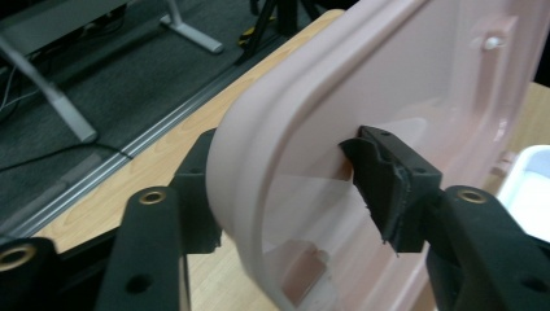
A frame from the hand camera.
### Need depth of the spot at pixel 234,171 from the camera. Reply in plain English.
The range from the camera to the spot at pixel 234,171 is 7.4 centimetres.

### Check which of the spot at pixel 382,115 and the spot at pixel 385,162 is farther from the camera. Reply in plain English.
Depth comparison of the spot at pixel 382,115 and the spot at pixel 385,162: the farther is the spot at pixel 382,115.

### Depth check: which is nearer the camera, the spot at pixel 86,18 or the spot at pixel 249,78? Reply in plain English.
Comparing the spot at pixel 86,18 and the spot at pixel 249,78, the smaller distance from the camera belongs to the spot at pixel 249,78.

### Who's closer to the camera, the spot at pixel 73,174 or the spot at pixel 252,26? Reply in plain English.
The spot at pixel 73,174 and the spot at pixel 252,26 differ in depth, and the closer of them is the spot at pixel 73,174.

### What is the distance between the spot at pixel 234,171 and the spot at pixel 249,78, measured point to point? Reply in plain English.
Measured point to point, the spot at pixel 234,171 and the spot at pixel 249,78 are 40.6 centimetres apart.

